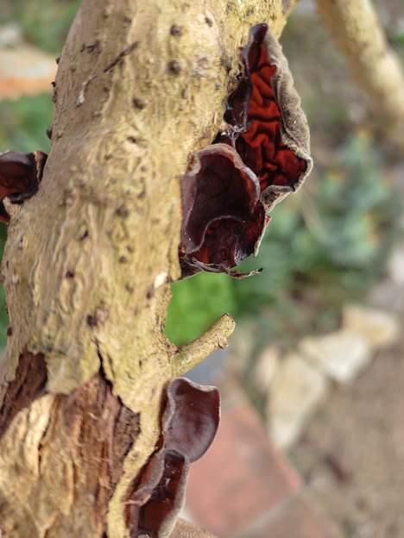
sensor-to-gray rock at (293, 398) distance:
1.24 m
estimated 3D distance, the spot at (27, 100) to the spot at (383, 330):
0.64 m
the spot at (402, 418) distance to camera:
1.26 m
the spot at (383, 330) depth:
1.33 m
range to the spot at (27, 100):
1.16 m
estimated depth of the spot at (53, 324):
0.52 m
